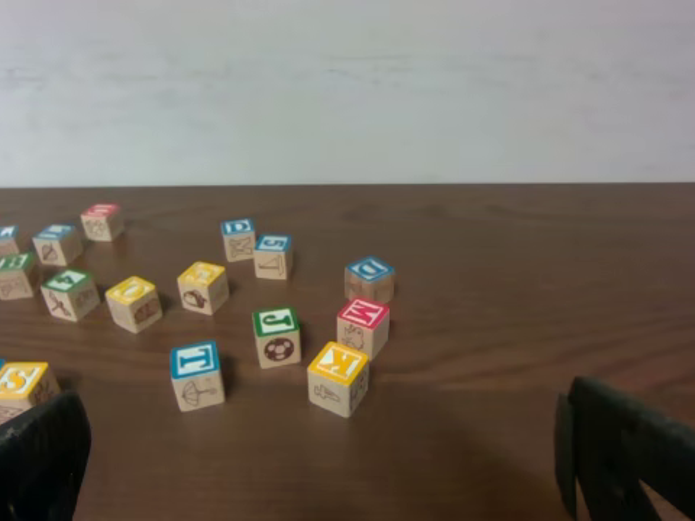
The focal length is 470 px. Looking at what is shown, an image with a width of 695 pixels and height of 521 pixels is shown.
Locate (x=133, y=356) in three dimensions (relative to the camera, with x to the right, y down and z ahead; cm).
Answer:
(-16.1, 7.3, 34.4)

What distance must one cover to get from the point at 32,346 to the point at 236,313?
160 millimetres

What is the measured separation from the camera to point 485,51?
0.547 m

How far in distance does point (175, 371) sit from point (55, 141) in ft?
1.522

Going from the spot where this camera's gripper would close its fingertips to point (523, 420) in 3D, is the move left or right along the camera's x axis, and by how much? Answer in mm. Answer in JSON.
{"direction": "right", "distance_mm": 116}

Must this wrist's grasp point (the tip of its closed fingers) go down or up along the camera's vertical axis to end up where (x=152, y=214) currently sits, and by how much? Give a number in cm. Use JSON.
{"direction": "up", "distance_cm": 8.9}

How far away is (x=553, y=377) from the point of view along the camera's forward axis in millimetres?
333

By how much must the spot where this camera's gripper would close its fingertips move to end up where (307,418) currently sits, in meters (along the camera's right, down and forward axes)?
(-0.019, 0.067, 0.205)

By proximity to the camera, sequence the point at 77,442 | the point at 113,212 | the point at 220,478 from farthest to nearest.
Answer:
the point at 113,212, the point at 220,478, the point at 77,442

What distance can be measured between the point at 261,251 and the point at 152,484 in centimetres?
21.2

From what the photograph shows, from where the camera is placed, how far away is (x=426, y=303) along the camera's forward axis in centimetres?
40.5

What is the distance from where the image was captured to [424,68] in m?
0.555

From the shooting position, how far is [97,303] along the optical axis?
0.394 meters

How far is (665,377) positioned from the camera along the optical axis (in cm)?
33.5

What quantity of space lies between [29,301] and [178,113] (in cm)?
29.1

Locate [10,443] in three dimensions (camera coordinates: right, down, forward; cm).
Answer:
(-5.3, 2.9, 7.0)

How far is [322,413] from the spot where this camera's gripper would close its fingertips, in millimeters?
218

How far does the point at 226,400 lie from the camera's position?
31.1 centimetres

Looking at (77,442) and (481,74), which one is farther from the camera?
(481,74)

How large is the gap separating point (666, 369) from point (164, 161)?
22.59 inches

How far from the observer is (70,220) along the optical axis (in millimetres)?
534

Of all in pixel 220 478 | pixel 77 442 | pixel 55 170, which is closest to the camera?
pixel 77 442

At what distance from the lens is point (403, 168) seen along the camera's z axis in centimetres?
61.9

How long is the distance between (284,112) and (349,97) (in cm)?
8.2

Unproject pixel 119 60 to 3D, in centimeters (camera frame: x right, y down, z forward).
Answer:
(-27.2, -23.9, 53.9)

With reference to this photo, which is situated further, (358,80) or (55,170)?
(55,170)

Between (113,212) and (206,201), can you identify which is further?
(206,201)
